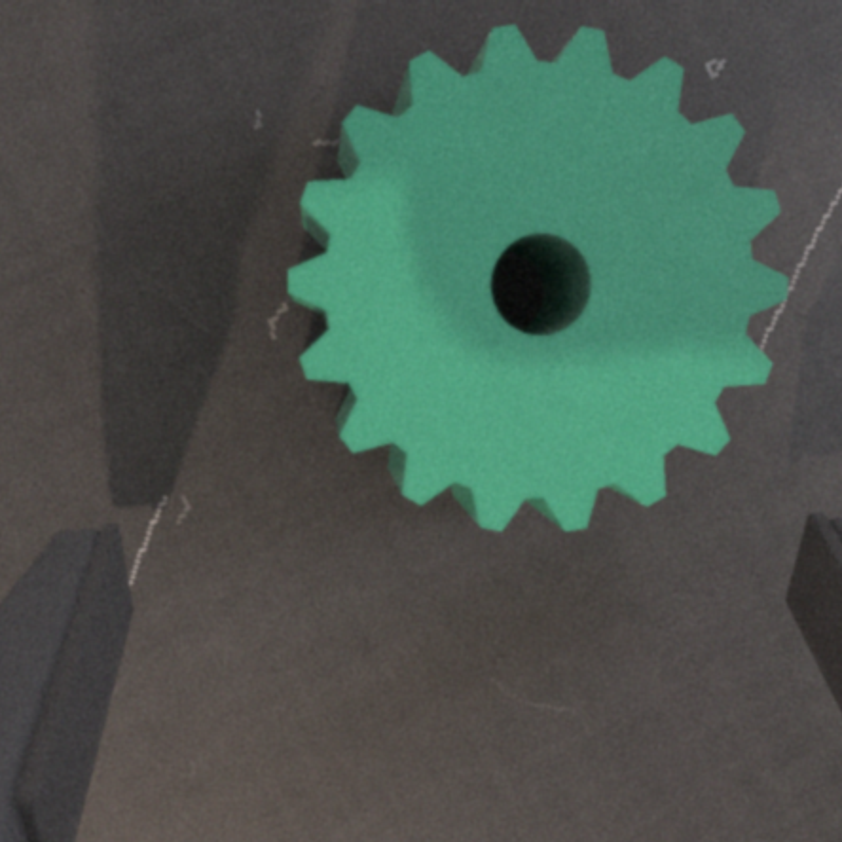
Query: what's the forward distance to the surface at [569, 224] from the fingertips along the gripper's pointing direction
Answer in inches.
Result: Roughly 0.3 inches
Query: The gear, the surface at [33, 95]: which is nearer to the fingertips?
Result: The gear
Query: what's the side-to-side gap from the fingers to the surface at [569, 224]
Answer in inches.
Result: Right by 0.4 inches
